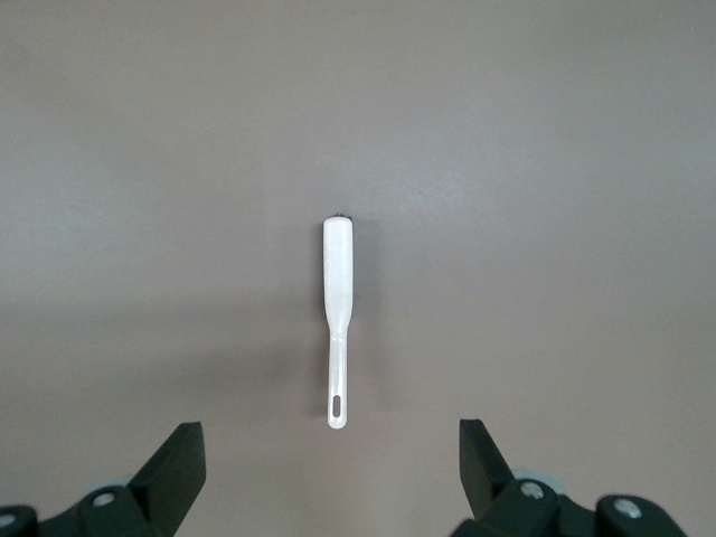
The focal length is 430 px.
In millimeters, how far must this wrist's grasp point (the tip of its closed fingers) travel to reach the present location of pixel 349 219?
446

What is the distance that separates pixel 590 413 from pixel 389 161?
0.485 m

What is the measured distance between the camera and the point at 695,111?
0.616 m

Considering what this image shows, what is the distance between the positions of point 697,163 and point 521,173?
0.847ft

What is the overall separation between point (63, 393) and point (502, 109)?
76.7cm

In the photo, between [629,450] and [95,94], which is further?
[629,450]

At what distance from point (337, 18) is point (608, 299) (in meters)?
0.563

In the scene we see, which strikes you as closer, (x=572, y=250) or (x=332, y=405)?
(x=332, y=405)

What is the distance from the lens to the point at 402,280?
632mm

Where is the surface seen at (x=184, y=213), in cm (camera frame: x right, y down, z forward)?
(-25.4, -8.2, 61.9)

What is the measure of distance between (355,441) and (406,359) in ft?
0.483

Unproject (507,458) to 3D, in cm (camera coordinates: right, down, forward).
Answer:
(22.4, 28.7, 65.7)

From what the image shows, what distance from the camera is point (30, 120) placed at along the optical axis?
604 mm

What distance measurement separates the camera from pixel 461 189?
0.622 m

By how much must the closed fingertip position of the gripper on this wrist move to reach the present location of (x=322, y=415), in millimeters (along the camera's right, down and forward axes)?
(-46, 158, 484)

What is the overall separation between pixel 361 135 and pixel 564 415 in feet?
1.690

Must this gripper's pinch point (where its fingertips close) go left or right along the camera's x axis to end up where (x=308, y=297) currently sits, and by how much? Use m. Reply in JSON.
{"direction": "left", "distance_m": 0.066}

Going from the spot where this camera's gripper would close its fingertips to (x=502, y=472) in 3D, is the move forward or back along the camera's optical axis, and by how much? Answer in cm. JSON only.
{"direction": "back", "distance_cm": 4.9}

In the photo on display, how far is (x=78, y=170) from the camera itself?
0.611 m

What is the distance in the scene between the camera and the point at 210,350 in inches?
25.05

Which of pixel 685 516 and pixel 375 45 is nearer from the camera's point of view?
pixel 375 45

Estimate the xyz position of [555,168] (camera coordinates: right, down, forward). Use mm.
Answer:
(281, -147, 622)

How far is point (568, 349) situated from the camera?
0.645 m

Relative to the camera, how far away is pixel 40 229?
2.025ft

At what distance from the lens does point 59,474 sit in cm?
65.0
